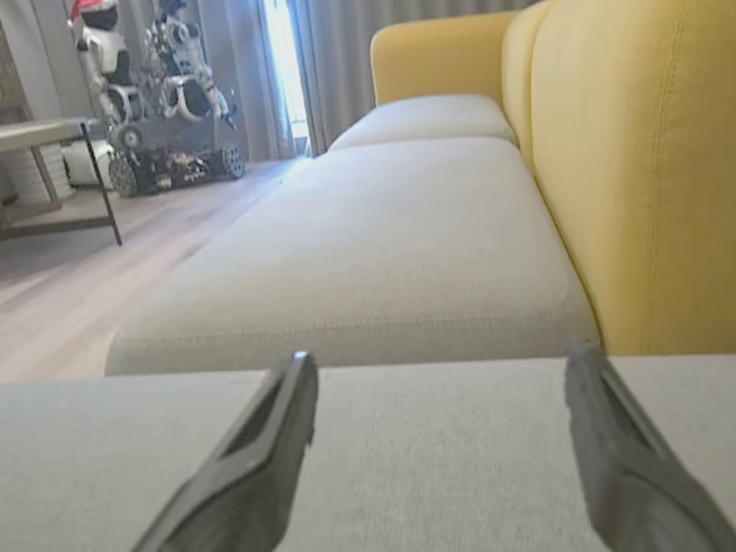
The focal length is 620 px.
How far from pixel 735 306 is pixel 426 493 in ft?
1.264

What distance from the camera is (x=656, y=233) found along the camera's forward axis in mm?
539

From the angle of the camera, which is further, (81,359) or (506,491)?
(81,359)

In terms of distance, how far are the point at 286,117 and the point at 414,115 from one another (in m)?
1.817

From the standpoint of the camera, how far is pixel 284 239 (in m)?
0.884

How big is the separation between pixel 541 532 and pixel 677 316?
0.356 metres

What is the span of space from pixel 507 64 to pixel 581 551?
2190mm

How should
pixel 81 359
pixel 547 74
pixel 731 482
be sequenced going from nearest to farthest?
pixel 731 482, pixel 547 74, pixel 81 359

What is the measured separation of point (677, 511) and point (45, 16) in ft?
14.524

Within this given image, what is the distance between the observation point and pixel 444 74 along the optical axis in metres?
2.820

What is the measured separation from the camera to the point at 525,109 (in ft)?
5.564

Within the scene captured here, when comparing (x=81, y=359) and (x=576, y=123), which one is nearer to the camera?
(x=576, y=123)

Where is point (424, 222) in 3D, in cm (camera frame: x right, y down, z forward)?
(8.2, -7.7, 88.7)

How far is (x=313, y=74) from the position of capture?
3808 millimetres

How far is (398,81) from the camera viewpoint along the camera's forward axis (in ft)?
9.616

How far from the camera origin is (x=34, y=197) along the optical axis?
3279 millimetres

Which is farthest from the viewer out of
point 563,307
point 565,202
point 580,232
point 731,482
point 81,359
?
point 81,359

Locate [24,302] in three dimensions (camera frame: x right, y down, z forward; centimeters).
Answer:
(-103.0, 8.3, 195.9)

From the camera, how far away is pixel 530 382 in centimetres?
41.9

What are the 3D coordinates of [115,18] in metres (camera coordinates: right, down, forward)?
(-1.386, -1.424, 3.658)

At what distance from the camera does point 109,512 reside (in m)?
0.342

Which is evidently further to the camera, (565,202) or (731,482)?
(565,202)

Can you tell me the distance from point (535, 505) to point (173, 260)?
2.027 m
